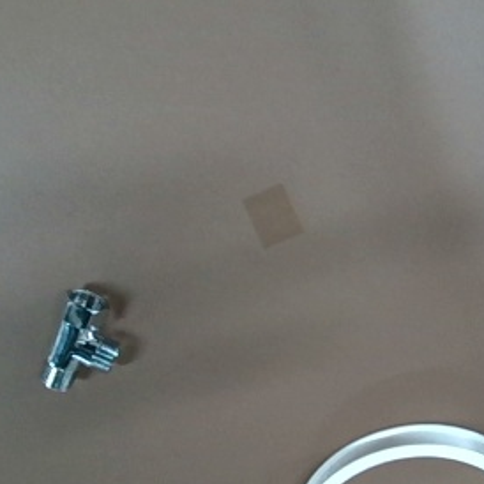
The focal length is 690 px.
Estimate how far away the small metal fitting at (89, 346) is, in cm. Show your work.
True span ≈ 3.7 cm
Endpoints: (56, 335), (119, 357)
Apparent span = √((119 − 56)² + (357 − 335)²) = 67 px
Distance from the camera = focal length × true span / apparent span = 690 × 3.7 / 67 = 38.1 cm
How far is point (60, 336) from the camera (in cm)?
38.6
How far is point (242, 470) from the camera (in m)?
0.42
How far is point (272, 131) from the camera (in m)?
0.36
